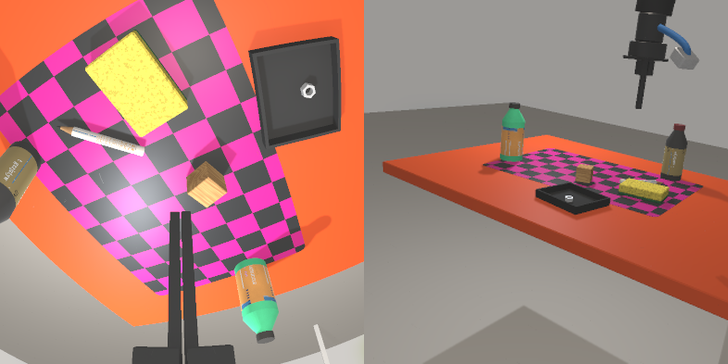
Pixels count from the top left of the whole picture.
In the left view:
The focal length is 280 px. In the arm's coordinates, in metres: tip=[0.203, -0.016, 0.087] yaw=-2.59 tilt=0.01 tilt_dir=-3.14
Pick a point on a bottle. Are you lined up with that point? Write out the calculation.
Bottle: at (2, 189)
Where the gripper would land: (177, 96)
Gap right in the picture: about -0.202 m
Gap up in the picture: about -0.072 m
Picture right, in the arm's axes = (cos(yaw), sin(yaw)) = (cos(-2.59), sin(-2.59)) = (-0.852, -0.524)
Picture up, in the arm's axes = (-sin(yaw), cos(yaw)) = (0.524, -0.852)
Move = gap right * picture right + gap up * picture up = -0.202 * (-0.852, -0.524) + (-0.072) * (0.524, -0.852) = (0.134, 0.167) m
Target = tip + move = (0.203, -0.016) + (0.134, 0.167) = (0.337, 0.151) m
Distance to move = sqrt(0.134^2 + 0.167^2) = 0.214 m
Lined up (within 0.02 m)? 0.214 >= 0.02, so no
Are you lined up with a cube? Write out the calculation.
Cube: at (205, 184)
Where the gripper would land: (177, 96)
Gap right in the picture: about 0.034 m
Gap up in the picture: about -0.110 m
Picture right, in the arm's axes = (cos(yaw), sin(yaw)) = (cos(-2.59), sin(-2.59)) = (-0.852, -0.524)
Picture up, in the arm's axes = (-sin(yaw), cos(yaw)) = (0.524, -0.852)
Move = gap right * picture right + gap up * picture up = 0.034 * (-0.852, -0.524) + (-0.110) * (0.524, -0.852) = (-0.087, 0.076) m
Target = tip + move = (0.203, -0.016) + (-0.087, 0.076) = (0.116, 0.060) m
Distance to move = sqrt((-0.087)^2 + 0.076^2) = 0.116 m
Lined up (within 0.02 m)? 0.116 >= 0.02, so no
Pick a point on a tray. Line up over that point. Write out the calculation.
Tray: at (287, 95)
Where the gripper would land: (177, 96)
Gap right in the picture: about 0.133 m
Gap up in the picture: about -0.005 m
Picture right, in the arm's axes = (cos(yaw), sin(yaw)) = (cos(-2.59), sin(-2.59)) = (-0.852, -0.524)
Picture up, in the arm's axes = (-sin(yaw), cos(yaw)) = (0.524, -0.852)
Move = gap right * picture right + gap up * picture up = 0.133 * (-0.852, -0.524) + (-0.005) * (0.524, -0.852) = (-0.116, -0.065) m
Target = tip + move = (0.203, -0.016) + (-0.116, -0.065) = (0.087, -0.081) m
Distance to move = sqrt((-0.116)^2 + (-0.065)^2) = 0.133 m
Lined up before moving (within 0.02 m)? 0.133 >= 0.02, so no
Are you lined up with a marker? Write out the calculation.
Marker: at (104, 140)
Where the gripper would land: (177, 96)
Gap right in the picture: about -0.091 m
Gap up in the picture: about -0.059 m
Picture right, in the arm's axes = (cos(yaw), sin(yaw)) = (cos(-2.59), sin(-2.59)) = (-0.852, -0.524)
Picture up, in the arm's axes = (-sin(yaw), cos(yaw)) = (0.524, -0.852)
Move = gap right * picture right + gap up * picture up = -0.091 * (-0.852, -0.524) + (-0.059) * (0.524, -0.852) = (0.047, 0.098) m
Target = tip + move = (0.203, -0.016) + (0.047, 0.098) = (0.250, 0.082) m
Distance to move = sqrt(0.047^2 + 0.098^2) = 0.109 m
Lined up (within 0.02 m)? 0.109 >= 0.02, so no
